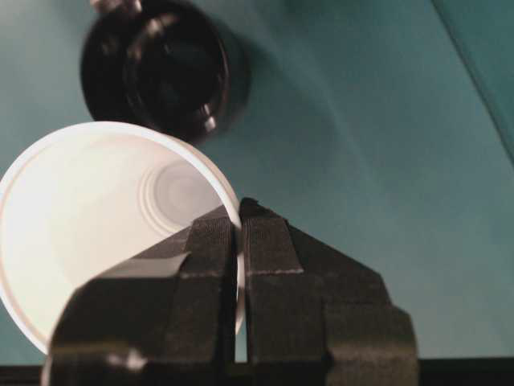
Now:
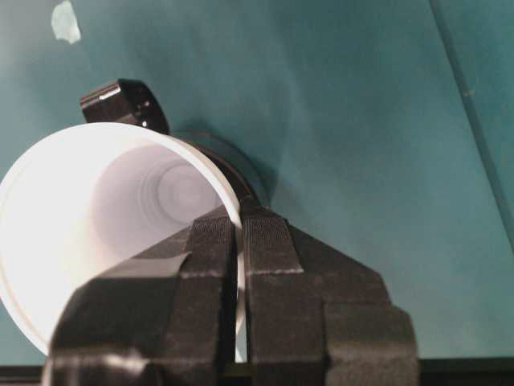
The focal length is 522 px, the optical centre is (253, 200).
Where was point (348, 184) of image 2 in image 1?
[316, 47]
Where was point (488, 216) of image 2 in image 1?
[447, 57]
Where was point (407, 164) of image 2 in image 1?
[366, 20]
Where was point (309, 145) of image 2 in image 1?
[278, 17]
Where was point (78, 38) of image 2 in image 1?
out of view
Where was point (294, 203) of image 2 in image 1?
[272, 71]
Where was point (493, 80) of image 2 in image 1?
out of view
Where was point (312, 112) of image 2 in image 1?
out of view
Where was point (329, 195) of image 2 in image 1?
[301, 59]
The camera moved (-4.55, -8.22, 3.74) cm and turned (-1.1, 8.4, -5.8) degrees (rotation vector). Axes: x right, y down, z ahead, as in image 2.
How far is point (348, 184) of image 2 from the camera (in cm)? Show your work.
Same point in image 1: (316, 47)
Lens distortion: small
With the camera's turn undone = (316, 47) rotated by (1.1, -8.4, 5.8) degrees = (255, 41)
Shift in y = 41 - 184 = -143 px
Pixels from centre = 41 - 200 = -159 px
Depth = (focal length · move down - pixels from centre · move ahead) / shift = (522 · (-8.22) - (-159) · 3.74) / (-143) = (-4290.84 - (-594.66)) / (-143) = -3696.18 / (-143) = 25.8 cm
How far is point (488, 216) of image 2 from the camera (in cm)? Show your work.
Same point in image 1: (447, 57)
Lens distortion: small
With the camera's turn undone = (447, 57) rotated by (1.1, -8.4, 5.8) degrees = (378, 69)
Shift in y = 69 - 216 = -147 px
Pixels from centre = 69 - 200 = -131 px
Depth = (focal length · move down - pixels from centre · move ahead) / shift = (522 · (-8.22) - (-131) · 3.74) / (-147) = (-4290.84 - (-489.94)) / (-147) = -3800.9 / (-147) = 25.9 cm
